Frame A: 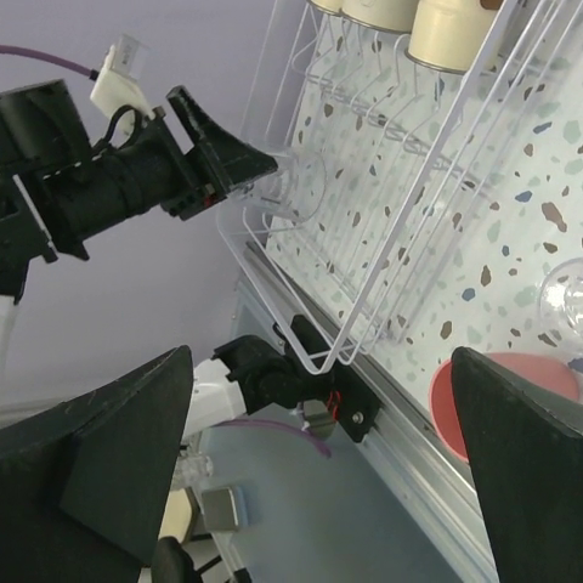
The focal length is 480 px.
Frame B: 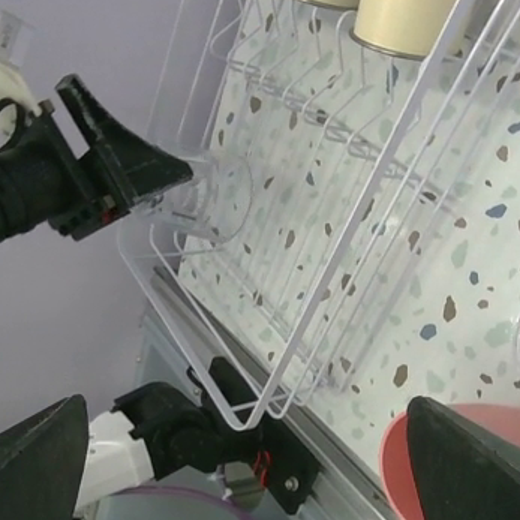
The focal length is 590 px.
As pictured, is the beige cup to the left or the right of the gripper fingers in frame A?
right
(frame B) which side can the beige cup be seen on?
right
